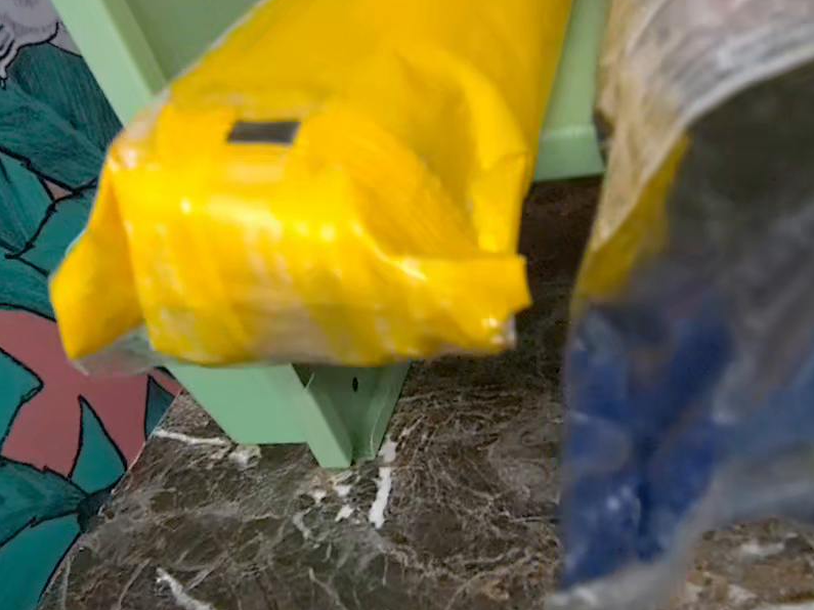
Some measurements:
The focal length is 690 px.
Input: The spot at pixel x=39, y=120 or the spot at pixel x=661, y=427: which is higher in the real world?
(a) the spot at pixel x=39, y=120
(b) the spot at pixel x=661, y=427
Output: b
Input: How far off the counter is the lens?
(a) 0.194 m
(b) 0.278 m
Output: a
